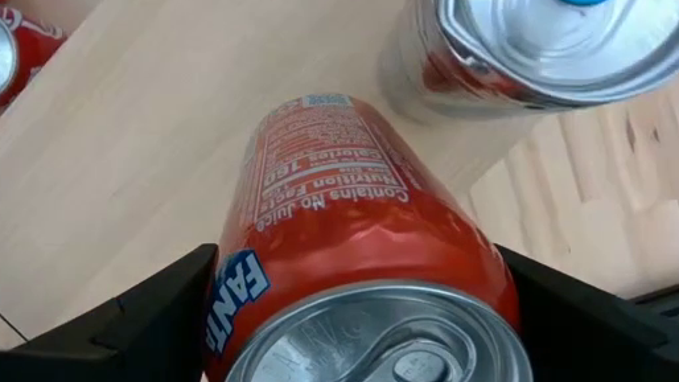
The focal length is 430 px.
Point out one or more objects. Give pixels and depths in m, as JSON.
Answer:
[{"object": "orange-red Fanta can", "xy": [345, 222], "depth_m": 0.072}, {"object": "plank", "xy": [160, 91], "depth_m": 0.210}]

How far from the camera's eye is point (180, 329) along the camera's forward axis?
77mm

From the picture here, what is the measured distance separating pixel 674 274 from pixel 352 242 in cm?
41.5

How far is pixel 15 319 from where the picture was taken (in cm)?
22.4

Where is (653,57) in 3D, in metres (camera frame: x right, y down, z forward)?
(0.057, -0.024, 0.081)

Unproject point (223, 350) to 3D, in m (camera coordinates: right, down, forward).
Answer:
(-0.020, 0.028, 0.073)

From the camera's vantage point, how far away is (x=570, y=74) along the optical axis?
0.263 ft

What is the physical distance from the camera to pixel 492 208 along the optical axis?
365 mm

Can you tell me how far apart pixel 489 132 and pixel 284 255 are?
169 millimetres

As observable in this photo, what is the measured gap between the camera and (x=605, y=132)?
14.10 inches

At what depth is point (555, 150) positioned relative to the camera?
14.15 inches

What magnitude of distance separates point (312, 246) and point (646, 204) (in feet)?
1.283

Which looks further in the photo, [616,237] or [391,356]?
[616,237]

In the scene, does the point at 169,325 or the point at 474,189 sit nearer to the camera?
the point at 169,325

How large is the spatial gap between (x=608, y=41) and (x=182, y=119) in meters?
0.184

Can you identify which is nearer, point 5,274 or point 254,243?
point 254,243

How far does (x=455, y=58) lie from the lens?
8.5 centimetres

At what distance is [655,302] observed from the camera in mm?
364
